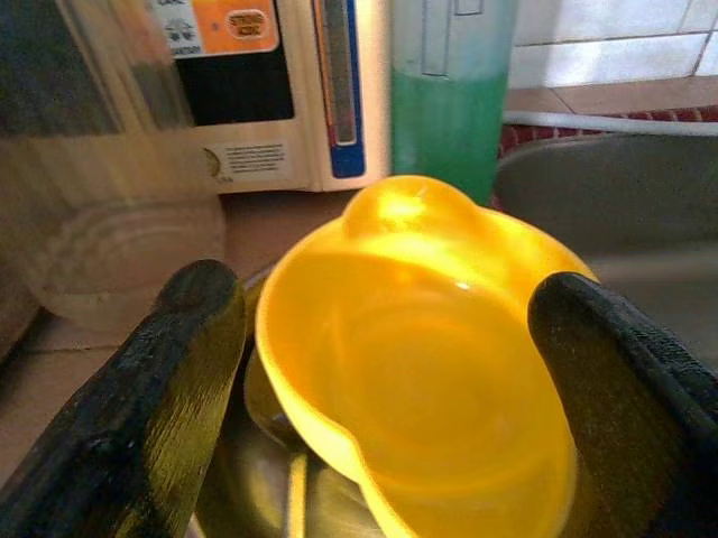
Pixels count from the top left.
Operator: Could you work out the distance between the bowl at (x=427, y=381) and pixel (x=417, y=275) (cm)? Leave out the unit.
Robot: 4.5
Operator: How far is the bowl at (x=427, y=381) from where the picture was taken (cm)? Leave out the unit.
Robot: 17.8
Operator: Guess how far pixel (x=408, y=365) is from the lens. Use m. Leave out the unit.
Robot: 0.182
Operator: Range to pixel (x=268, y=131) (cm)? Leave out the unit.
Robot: 23.1
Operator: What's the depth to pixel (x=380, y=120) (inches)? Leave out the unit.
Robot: 9.1
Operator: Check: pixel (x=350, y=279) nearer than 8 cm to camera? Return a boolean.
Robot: False
